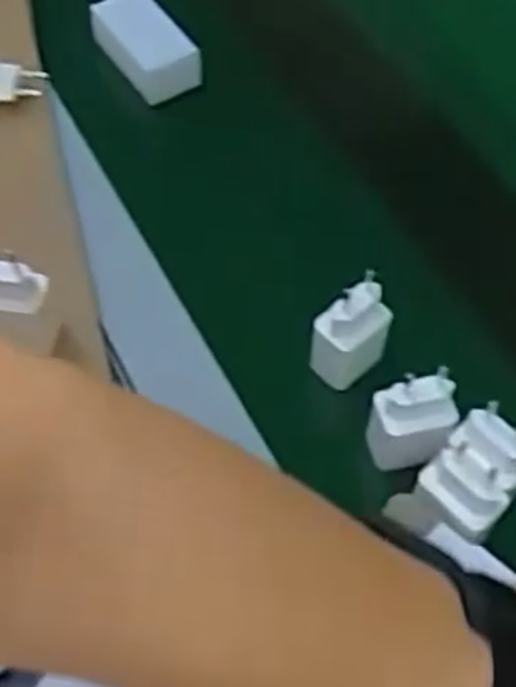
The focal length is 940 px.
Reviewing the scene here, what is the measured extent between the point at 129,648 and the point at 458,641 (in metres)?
0.108

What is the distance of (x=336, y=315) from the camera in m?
0.510

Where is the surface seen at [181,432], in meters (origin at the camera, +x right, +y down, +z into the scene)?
(-0.021, 0.025, 0.259)

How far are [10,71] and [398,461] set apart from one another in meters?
0.371

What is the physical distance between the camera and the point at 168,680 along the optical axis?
26.3cm

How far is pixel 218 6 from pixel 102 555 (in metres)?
1.275

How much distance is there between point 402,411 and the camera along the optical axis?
1.583 ft

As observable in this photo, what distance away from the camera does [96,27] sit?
27.08 inches

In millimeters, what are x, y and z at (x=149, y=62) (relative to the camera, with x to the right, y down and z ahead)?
(-78, -202, 659)

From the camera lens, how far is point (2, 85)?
632 millimetres

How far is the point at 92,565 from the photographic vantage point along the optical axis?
0.783ft

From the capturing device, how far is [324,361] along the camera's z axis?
54.5cm

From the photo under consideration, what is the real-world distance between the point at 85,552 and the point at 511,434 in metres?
0.285

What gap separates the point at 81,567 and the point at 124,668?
3.9 cm

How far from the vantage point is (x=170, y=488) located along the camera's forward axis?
24.9cm

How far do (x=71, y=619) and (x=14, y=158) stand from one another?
0.467 m

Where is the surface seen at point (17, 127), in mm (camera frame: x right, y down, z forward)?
(-167, -150, 635)

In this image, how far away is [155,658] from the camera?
25.7 centimetres
